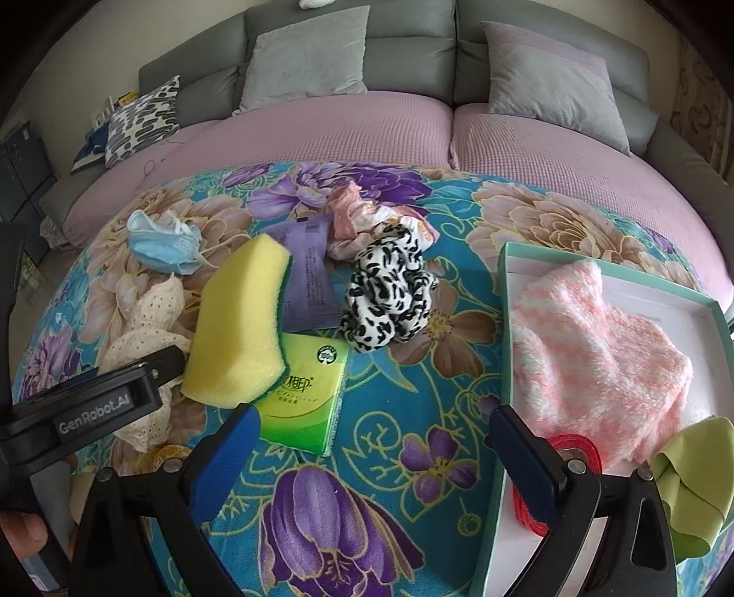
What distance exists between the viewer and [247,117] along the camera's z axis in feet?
1.741

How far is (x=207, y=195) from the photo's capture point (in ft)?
1.004

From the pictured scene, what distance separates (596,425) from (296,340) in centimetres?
18.0

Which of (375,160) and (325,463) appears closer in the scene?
(325,463)

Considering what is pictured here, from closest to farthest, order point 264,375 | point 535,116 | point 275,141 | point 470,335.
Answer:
point 264,375
point 470,335
point 275,141
point 535,116

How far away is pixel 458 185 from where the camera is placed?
0.890 ft

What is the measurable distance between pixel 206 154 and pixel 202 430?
0.550 meters

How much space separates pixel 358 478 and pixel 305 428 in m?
0.041

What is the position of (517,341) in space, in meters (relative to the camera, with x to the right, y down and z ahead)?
(0.086, 0.010, 0.151)

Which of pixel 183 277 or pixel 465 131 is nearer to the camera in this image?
pixel 183 277

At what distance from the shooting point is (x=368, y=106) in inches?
18.54

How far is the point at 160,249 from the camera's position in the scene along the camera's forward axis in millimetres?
207

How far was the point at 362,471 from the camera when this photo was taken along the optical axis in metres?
0.138

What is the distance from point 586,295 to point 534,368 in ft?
0.245

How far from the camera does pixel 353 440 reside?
0.482 feet

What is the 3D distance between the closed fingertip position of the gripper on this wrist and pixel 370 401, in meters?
0.030

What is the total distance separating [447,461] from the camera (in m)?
0.136

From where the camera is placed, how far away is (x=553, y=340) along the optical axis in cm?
14.6

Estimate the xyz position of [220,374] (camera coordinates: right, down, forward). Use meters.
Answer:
(-0.076, 0.025, 0.126)

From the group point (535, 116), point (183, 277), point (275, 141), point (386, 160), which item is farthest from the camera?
point (535, 116)

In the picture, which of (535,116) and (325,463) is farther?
(535,116)

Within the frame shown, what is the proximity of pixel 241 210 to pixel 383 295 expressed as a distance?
0.770ft

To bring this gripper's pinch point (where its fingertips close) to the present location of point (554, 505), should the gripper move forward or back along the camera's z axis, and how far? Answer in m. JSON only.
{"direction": "back", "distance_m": 0.075}

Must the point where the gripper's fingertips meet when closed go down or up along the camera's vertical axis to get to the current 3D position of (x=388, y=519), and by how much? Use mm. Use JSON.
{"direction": "down", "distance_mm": 65}

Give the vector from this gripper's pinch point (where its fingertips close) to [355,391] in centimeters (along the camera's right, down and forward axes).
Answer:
(-1.1, 0.3, 3.3)

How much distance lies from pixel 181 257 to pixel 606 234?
0.444 meters

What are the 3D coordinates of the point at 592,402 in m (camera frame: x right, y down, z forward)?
(0.121, 0.043, 0.116)
